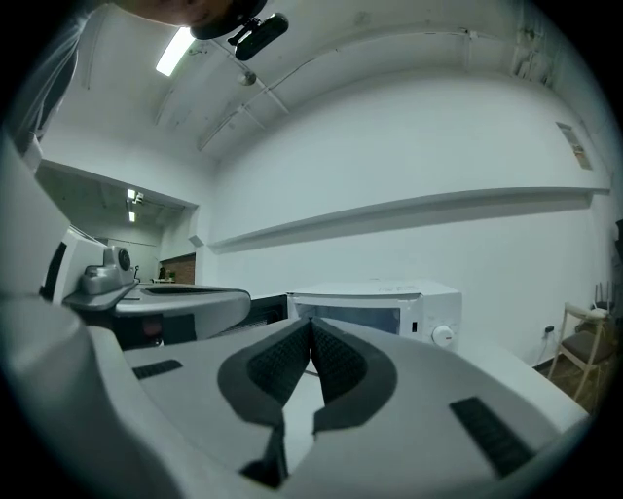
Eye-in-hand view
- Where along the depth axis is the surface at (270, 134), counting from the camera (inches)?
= 61.9
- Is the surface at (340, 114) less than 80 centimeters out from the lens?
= no
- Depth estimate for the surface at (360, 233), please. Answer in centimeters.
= 106.2
